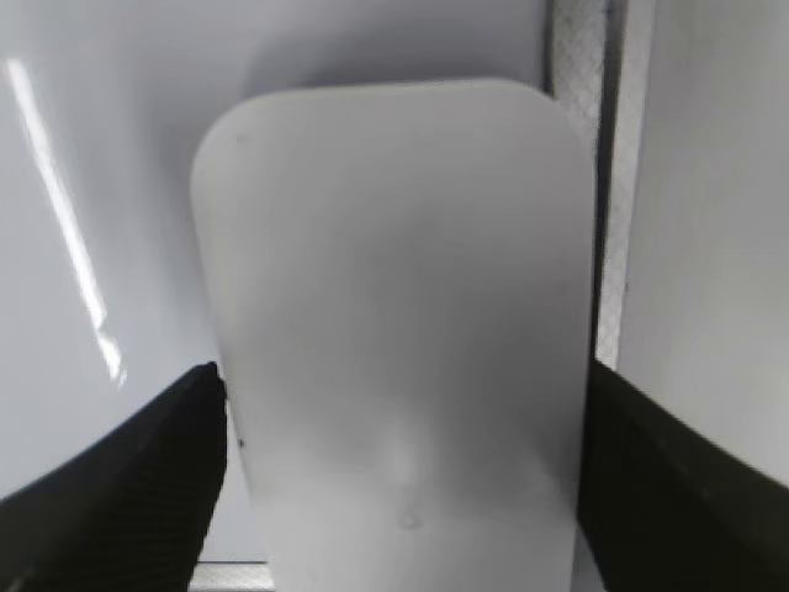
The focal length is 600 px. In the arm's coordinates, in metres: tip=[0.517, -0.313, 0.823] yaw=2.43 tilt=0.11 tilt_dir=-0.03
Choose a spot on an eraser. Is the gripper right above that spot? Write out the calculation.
Eraser: pixel (395, 320)
Going straight down, the gripper lands at: (391, 400)
Gap right in the image ~ 0.001 m
Gap up in the image ~ 0.028 m
Image right, in the arm's axes = (cos(yaw), sin(yaw)) = (cos(2.43), sin(2.43)) = (-0.757, 0.653)
Image up, in the arm's axes = (-sin(yaw), cos(yaw)) = (-0.653, -0.757)
Move = gap right * image right + gap up * image up = 0.001 * (-0.757, 0.653) + 0.028 * (-0.653, -0.757) = (-0.019, -0.021) m
Target = tip + move = (0.517, -0.313) + (-0.019, -0.021) = (0.498, -0.334) m
Distance to move = sqrt((-0.019)**2 + (-0.021)**2) = 0.028 m
Lined up (within 0.02 m)? 0.028 >= 0.02, so no
